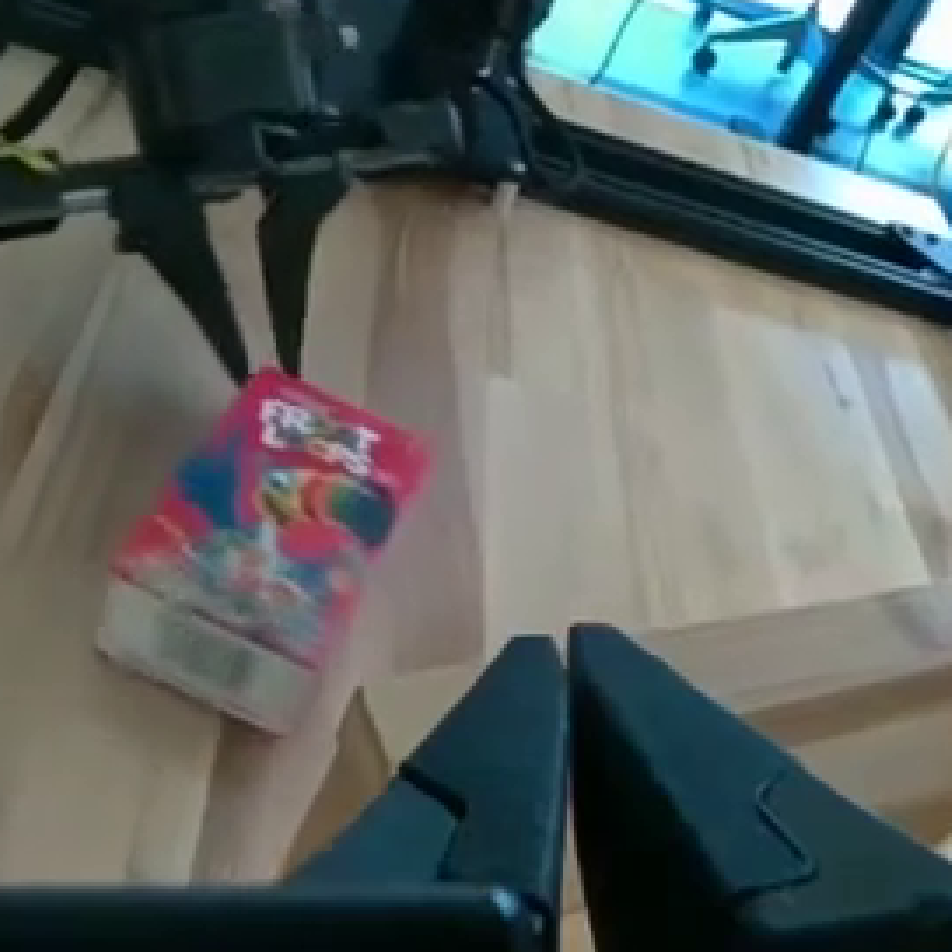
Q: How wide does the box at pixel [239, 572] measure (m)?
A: 0.070
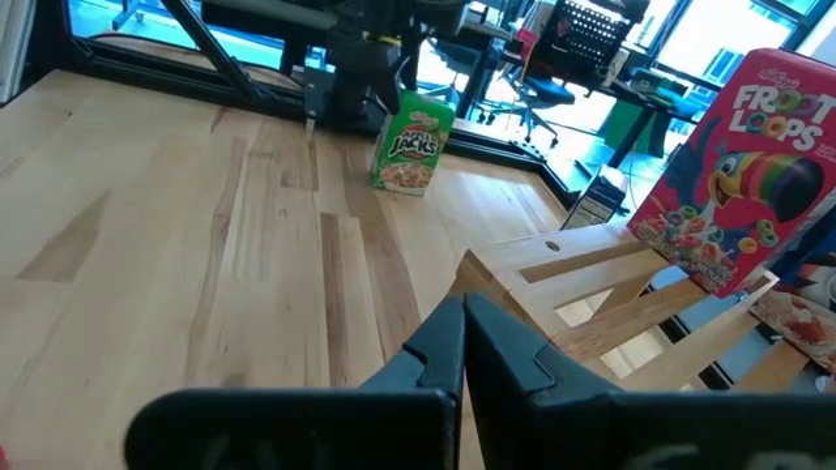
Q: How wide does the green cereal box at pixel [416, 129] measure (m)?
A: 0.077
